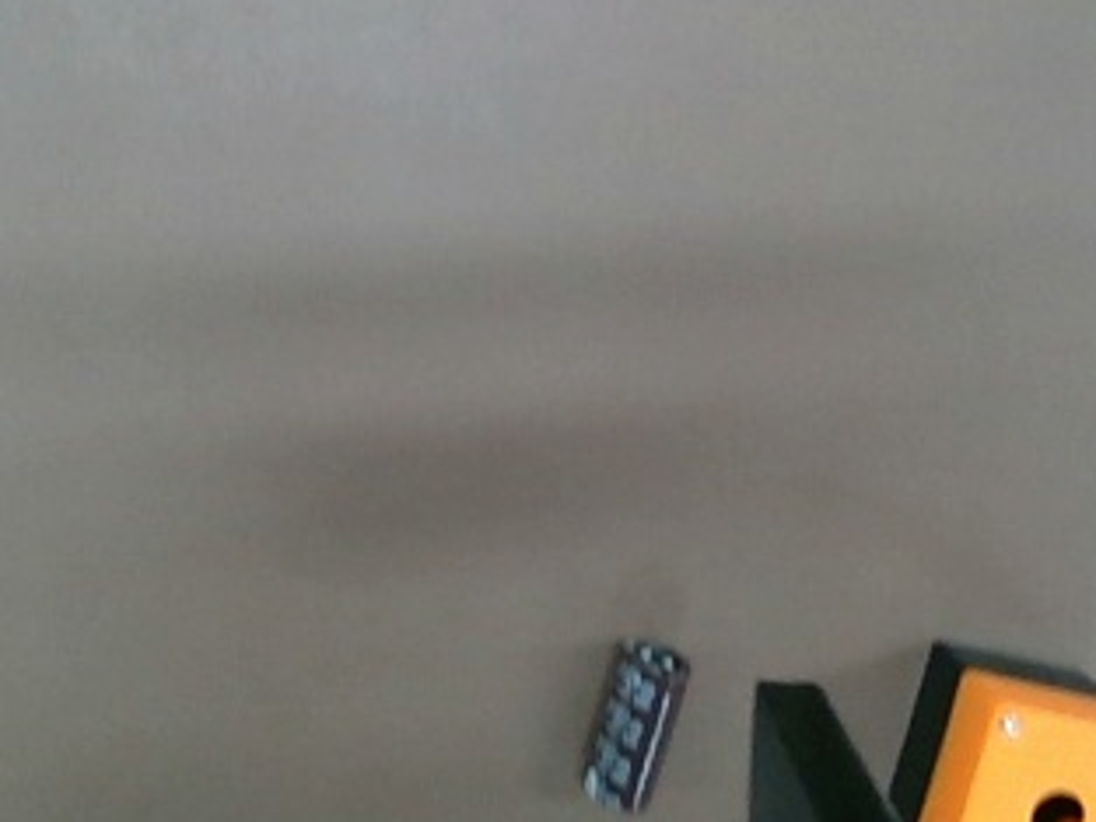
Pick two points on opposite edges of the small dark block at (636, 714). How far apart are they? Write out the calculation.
Real span: about 6.7 cm
Edges: (608, 805), (658, 645)
Span in pixels = sqrt((658 - 608)^2 + (805 - 645)^2) = 168 px
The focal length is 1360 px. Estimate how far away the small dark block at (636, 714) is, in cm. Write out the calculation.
Depth = focal length * real span / span in pixels = 1360 * 6.7 / 168 = 54.2 cm
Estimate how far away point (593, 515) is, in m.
0.56
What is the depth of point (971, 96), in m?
0.55
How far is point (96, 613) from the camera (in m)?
0.55
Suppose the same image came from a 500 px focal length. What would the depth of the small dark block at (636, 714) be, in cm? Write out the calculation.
Depth = focal length * real span / span in pixels = 500 * 6.7 / 168 = 19.9 cm
